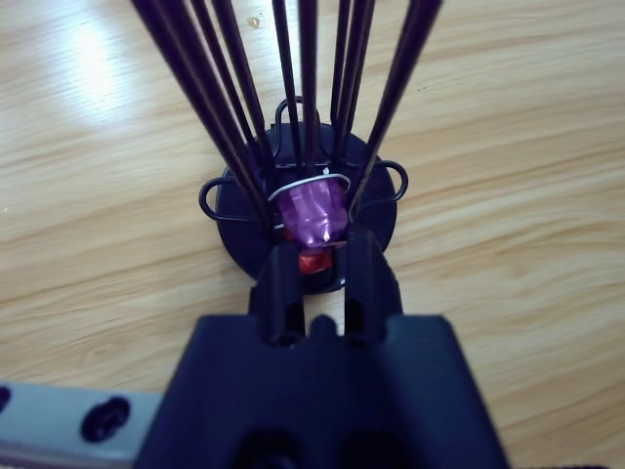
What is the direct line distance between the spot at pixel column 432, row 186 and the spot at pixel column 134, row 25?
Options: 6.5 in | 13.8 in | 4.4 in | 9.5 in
9.5 in
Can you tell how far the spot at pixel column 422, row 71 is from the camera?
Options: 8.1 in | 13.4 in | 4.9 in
8.1 in
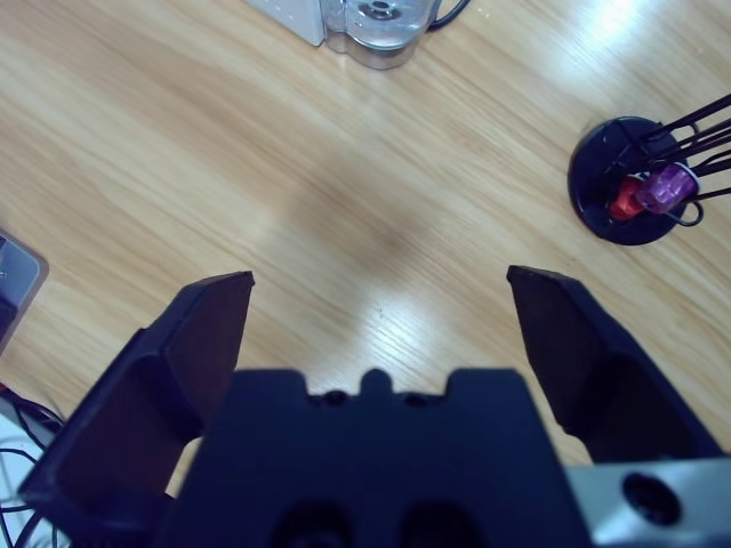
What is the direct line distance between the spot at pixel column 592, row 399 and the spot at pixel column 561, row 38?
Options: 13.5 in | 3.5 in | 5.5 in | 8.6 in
13.5 in
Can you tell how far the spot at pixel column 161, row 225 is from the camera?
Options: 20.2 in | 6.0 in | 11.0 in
11.0 in
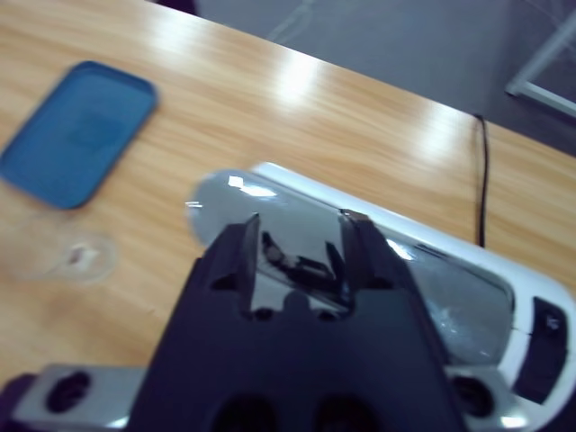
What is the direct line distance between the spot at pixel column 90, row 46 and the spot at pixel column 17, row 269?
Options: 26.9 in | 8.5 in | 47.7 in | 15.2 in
15.2 in
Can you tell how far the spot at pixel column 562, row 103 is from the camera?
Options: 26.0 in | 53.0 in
53.0 in
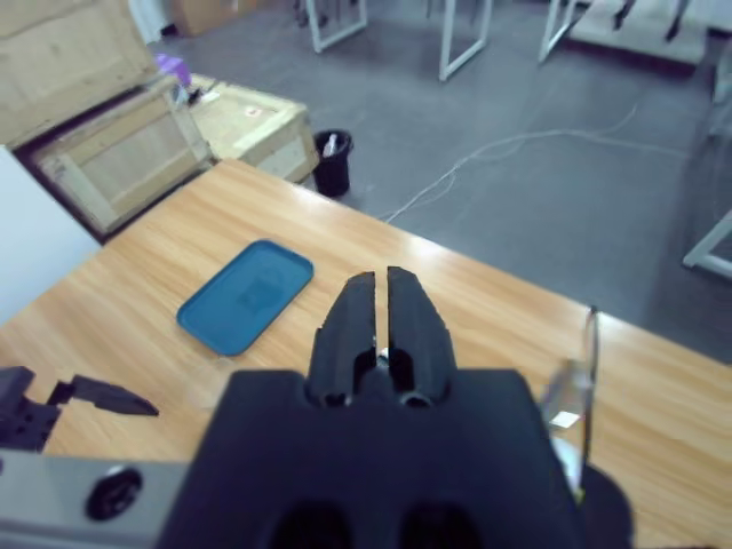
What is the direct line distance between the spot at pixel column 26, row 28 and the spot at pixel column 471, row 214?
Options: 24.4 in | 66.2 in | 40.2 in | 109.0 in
66.2 in
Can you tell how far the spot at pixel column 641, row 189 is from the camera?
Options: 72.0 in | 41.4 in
72.0 in
